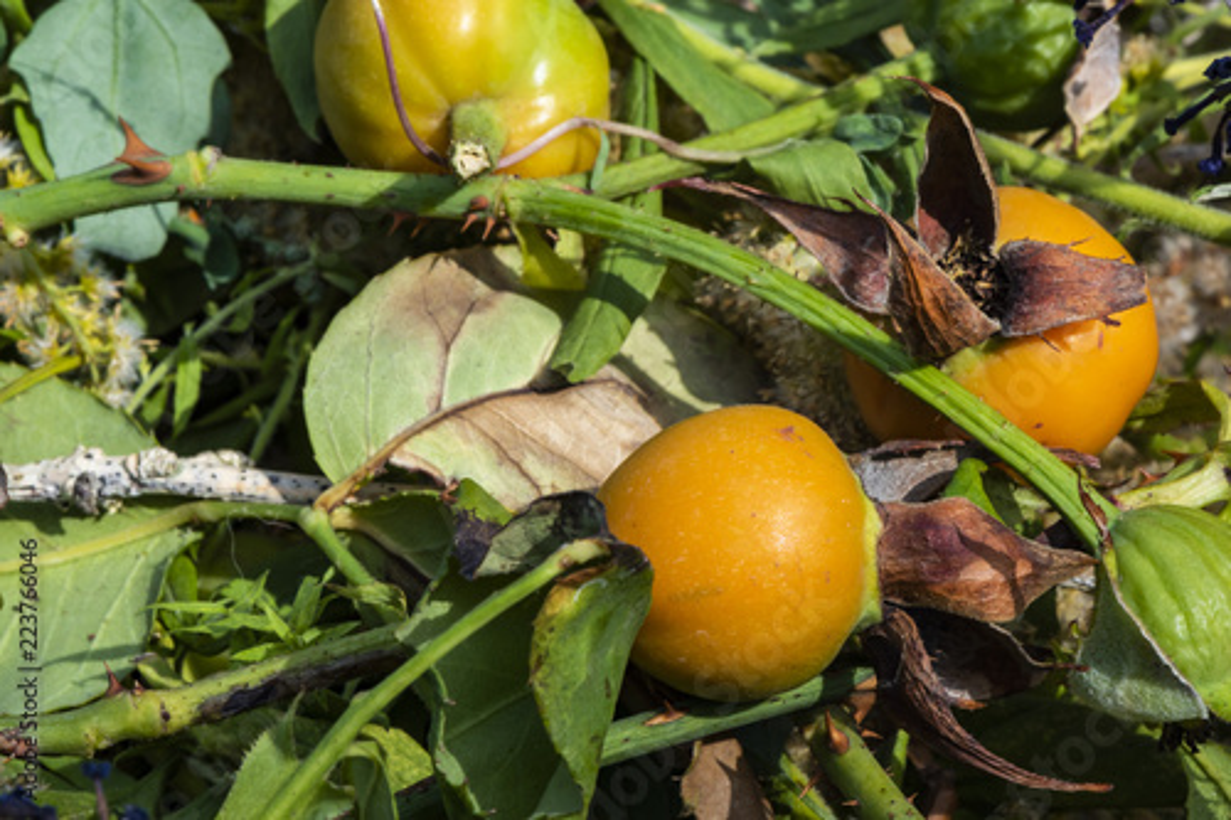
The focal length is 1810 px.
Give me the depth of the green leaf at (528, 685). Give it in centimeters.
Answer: 13.3 centimeters
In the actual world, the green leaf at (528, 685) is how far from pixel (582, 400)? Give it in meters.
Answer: 0.032 meters
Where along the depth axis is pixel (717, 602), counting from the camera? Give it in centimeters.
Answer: 13.2 centimeters
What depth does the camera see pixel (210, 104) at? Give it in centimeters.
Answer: 17.3 centimeters
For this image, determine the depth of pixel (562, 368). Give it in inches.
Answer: 6.1 inches
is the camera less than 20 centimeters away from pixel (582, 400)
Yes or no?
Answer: yes
